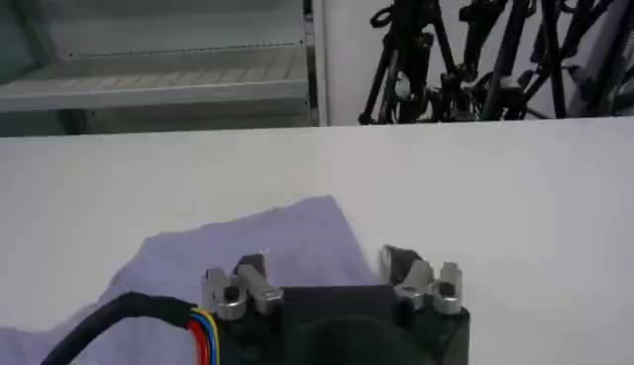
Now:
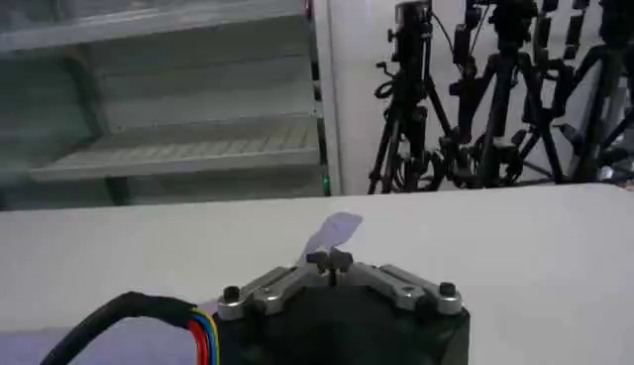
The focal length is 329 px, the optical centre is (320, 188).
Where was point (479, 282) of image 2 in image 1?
[525, 229]
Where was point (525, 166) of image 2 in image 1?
[527, 111]
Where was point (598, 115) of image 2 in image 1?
[620, 51]
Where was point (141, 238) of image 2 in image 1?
[81, 173]
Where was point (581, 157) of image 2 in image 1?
[590, 101]
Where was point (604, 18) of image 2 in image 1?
out of view
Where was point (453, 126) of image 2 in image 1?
[457, 62]
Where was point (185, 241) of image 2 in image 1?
[139, 177]
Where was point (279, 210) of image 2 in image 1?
[261, 141]
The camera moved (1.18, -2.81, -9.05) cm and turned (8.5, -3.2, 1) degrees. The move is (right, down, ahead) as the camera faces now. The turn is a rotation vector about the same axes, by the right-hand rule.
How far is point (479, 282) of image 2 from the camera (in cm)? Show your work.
Same point in image 1: (525, 229)
Lens distortion: small
Without the rotation = (525, 229) rotated by (-8.5, 3.2, -1) degrees = (559, 278)
Shift in x = 559 - 479 = 80 px
Pixels from centre = 559 - 320 = 239 px
Depth = (focal length * move right - pixels from centre * move ahead) / shift = (329 * 1.18 - 239 * (-9.05)) / 80 = (388.22 - (-2162.95)) / 80 = 2551.17 / 80 = 31.9 cm
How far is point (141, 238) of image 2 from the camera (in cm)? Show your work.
Same point in image 1: (81, 173)
Lens distortion: small
Without the rotation = (81, 173) rotated by (-8.5, 3.2, -1) degrees = (107, 225)
Shift in x = 107 - 141 = -34 px
Pixels from centre = 107 - 320 = -213 px
Depth = (focal length * move right - pixels from centre * move ahead) / shift = (329 * 1.18 - (-213) * (-9.05)) / (-34) = (388.22 - 1927.65) / (-34) = -1539.43 / (-34) = 45.3 cm
